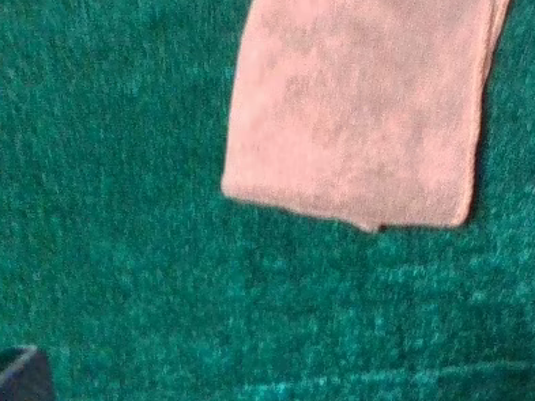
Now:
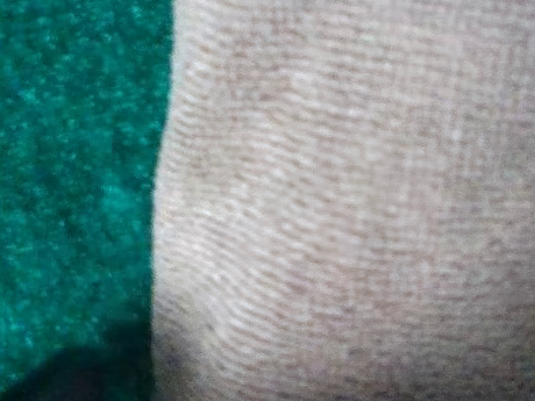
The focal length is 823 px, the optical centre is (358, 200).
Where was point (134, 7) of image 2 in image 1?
out of view
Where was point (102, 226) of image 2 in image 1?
out of view
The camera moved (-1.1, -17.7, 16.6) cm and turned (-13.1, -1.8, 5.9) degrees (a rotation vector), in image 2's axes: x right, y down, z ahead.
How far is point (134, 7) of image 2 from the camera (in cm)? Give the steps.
Match in image 1: out of view, so can't triangulate
Depth by eye ≈ 11.1 cm
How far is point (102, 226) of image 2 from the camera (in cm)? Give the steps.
Match in image 1: out of view, so can't triangulate
Depth by eye ≈ 12.2 cm
